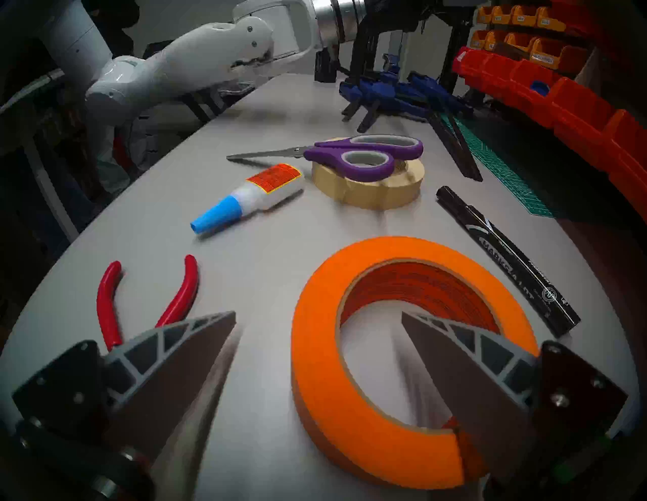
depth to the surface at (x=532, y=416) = 4.3 cm.
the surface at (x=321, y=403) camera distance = 7.6 cm.
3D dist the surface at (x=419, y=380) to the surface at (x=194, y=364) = 10.6 cm.
